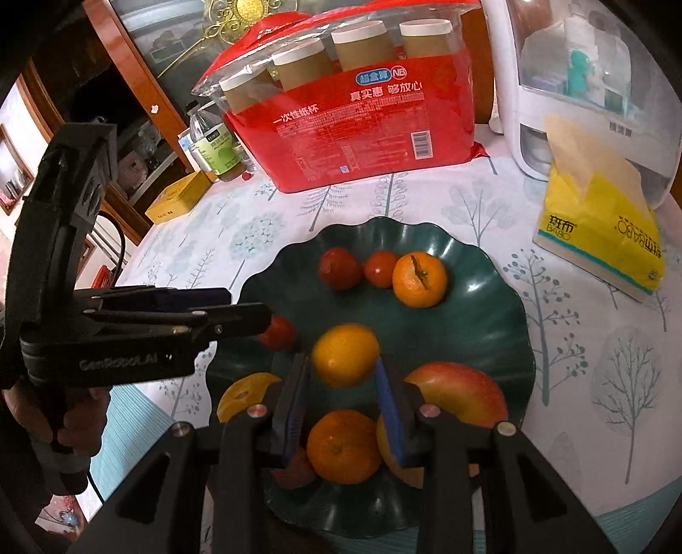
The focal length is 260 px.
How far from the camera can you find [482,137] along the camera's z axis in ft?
0.974

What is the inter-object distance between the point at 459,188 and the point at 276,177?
0.769ft

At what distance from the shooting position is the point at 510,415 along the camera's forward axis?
11.4 centimetres

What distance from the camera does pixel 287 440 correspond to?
70mm

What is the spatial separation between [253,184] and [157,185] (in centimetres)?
118.5

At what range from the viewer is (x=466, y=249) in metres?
0.177

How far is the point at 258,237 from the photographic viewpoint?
318mm

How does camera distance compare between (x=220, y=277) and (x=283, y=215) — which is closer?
(x=220, y=277)

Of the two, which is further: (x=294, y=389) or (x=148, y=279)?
(x=148, y=279)

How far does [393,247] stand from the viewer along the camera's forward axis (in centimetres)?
21.2

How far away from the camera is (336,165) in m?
0.296

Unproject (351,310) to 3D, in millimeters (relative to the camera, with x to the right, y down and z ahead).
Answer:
(7, 14, 208)

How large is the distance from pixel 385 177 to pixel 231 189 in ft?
1.026

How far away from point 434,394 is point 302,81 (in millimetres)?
287

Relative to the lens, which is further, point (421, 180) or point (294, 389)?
point (421, 180)

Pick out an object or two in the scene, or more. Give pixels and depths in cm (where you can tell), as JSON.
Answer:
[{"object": "round orange citrus fruit", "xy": [345, 355], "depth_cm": 11.2}, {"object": "tree-patterned tabletop", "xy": [575, 354]}]

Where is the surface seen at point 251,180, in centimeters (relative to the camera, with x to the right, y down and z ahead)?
(-17.0, -21.1, 43.7)

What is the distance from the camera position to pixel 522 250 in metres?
0.188
